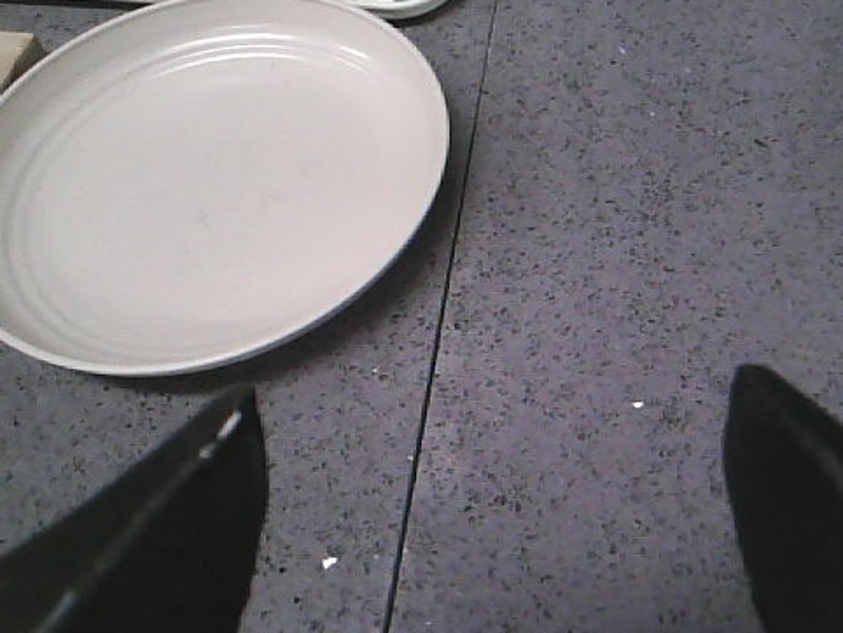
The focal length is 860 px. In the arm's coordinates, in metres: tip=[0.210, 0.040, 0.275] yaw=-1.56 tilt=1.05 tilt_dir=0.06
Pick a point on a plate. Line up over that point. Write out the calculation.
Plate: at (203, 173)
Spot straight below the gripper: below the picture
Error right in the picture ≈ -0.142 m
Error up in the picture ≈ 0.198 m
Picture right, in the arm's axes = (cos(yaw), sin(yaw)) = (cos(-1.56), sin(-1.56)) = (0.011, -1.000)
Picture up, in the arm's axes = (-sin(yaw), cos(yaw)) = (1.000, 0.011)
Move = error right · picture right + error up · picture up = -0.142 · (0.011, -1.000) + 0.198 · (1.000, 0.011) = (0.196, 0.144) m
New position = tip + move = (0.210, 0.040) + (0.196, 0.144) = (0.406, 0.184) m
Distance to move = √(0.196² + 0.144²) = 0.243 m
Lined up before moving (within 0.02 m)? 0.243 ≥ 0.02, so no
